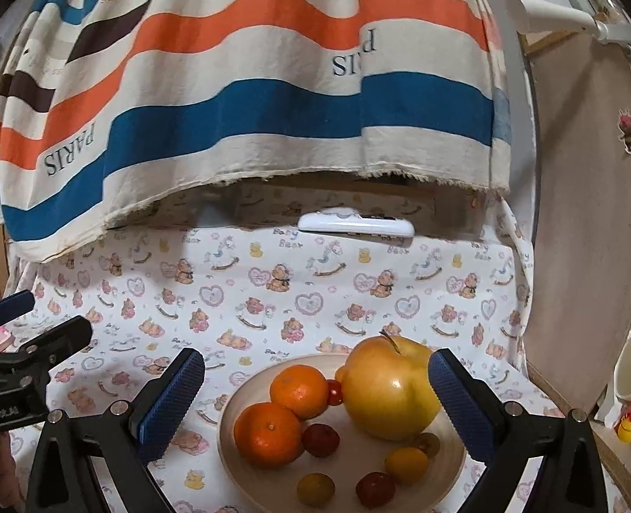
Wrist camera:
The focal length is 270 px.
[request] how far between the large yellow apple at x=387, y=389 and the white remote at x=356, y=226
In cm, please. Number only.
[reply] 19.4
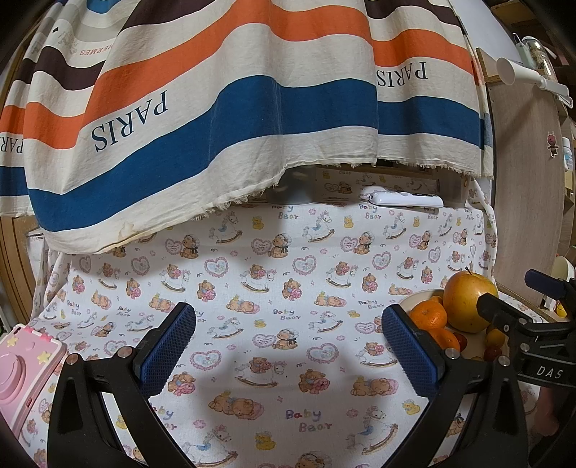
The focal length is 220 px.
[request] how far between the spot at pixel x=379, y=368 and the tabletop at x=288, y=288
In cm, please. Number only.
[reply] 18.3
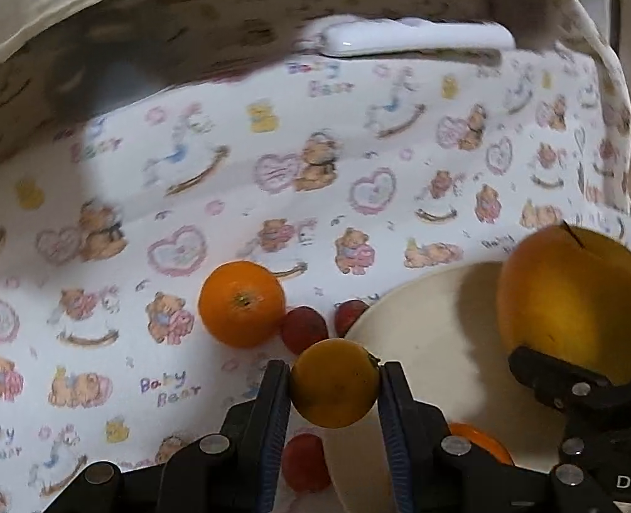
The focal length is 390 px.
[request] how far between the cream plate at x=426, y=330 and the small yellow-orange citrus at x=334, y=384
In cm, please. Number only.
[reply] 11.0
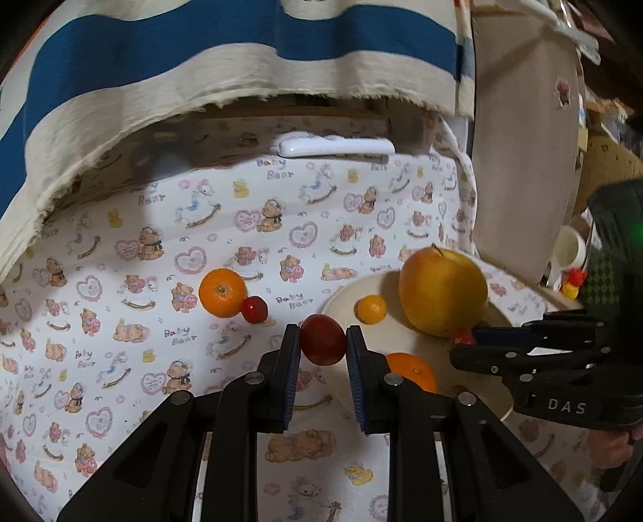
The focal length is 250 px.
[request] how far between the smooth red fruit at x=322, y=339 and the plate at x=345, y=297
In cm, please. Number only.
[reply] 12.9
